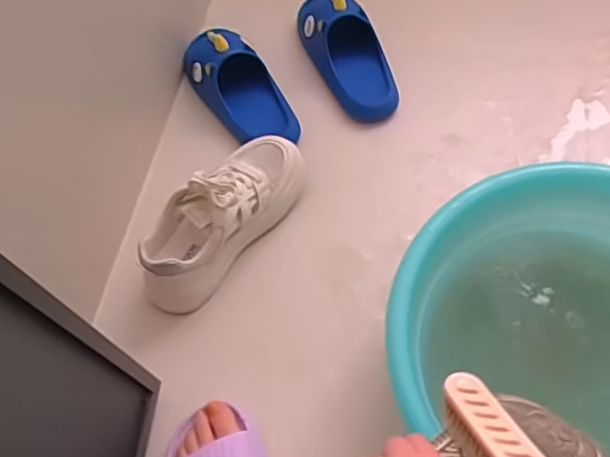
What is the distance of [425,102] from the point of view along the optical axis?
0.885 meters

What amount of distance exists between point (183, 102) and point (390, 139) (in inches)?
12.13

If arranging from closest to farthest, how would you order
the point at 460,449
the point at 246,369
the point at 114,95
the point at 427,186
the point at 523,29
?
the point at 460,449, the point at 246,369, the point at 427,186, the point at 114,95, the point at 523,29

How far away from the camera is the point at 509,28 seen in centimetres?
104.6

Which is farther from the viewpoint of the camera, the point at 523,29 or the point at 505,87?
the point at 523,29

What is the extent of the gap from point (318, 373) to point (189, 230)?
23.3 centimetres

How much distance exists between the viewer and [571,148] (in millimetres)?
817

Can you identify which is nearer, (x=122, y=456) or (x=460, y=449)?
(x=460, y=449)

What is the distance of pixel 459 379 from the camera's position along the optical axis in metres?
0.471

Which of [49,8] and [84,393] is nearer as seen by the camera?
[84,393]

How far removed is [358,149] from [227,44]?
0.233 metres

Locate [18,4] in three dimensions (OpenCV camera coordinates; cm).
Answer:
(-34.7, -27.1, 74.3)

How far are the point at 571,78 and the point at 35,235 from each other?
2.576ft

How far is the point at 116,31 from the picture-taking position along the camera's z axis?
881mm

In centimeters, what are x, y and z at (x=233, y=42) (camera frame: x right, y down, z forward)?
(-10.3, -26.8, 87.1)

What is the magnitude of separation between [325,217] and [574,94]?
0.423m

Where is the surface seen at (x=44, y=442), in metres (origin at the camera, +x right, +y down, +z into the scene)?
(-0.226, 0.186, 0.533)

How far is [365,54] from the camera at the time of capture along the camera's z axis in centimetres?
86.3

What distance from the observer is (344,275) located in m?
0.738

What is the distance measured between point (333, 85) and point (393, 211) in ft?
0.712

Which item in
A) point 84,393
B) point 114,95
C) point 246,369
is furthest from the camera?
point 114,95

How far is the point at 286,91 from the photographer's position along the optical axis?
900 millimetres

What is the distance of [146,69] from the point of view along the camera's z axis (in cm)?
92.5
